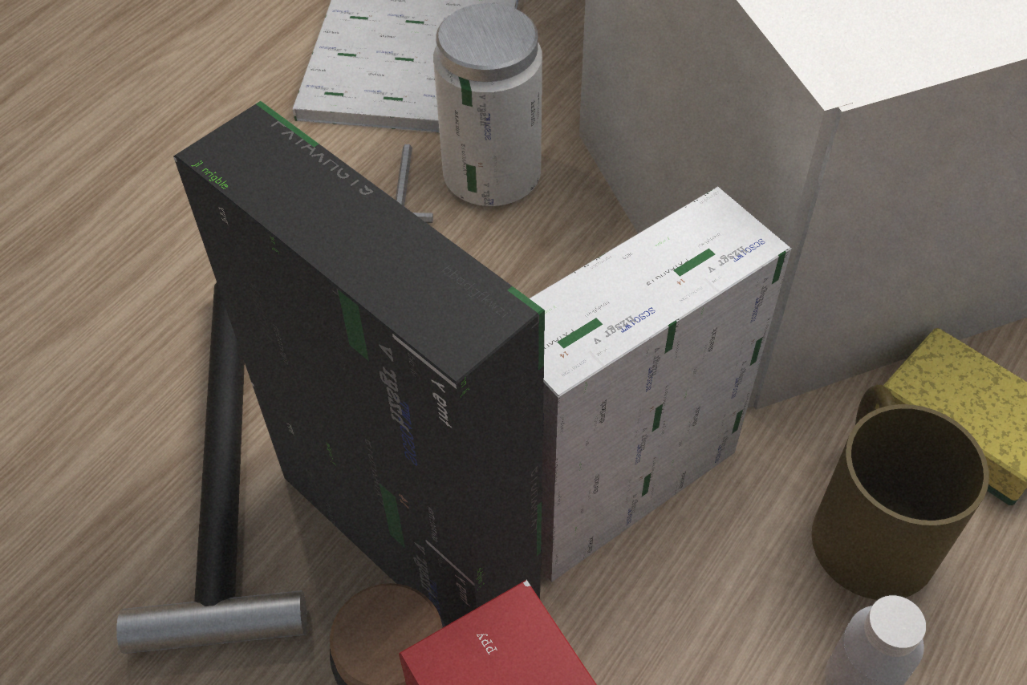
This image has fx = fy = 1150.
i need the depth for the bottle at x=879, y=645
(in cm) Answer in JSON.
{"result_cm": 62.3}

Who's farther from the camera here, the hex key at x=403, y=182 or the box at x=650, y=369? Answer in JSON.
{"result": "hex key"}

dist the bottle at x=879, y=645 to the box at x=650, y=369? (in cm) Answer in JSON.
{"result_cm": 19.7}

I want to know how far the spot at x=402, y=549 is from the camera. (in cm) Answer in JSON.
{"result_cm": 67.3}

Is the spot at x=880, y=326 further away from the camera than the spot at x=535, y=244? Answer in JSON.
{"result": false}

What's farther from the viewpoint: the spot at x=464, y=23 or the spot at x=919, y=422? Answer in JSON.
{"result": "spot at x=464, y=23"}

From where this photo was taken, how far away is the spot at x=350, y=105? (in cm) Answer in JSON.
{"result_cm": 98.1}

